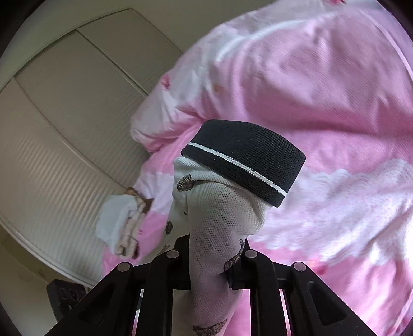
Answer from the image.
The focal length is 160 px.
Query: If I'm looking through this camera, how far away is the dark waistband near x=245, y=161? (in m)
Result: 0.070
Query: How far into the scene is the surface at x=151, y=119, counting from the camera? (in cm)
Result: 58.6
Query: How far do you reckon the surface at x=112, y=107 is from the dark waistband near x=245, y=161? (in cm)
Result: 152.3
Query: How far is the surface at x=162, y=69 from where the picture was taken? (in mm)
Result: 1576
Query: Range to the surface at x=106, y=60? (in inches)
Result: 45.0
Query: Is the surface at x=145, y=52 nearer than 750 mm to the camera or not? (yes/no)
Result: No.
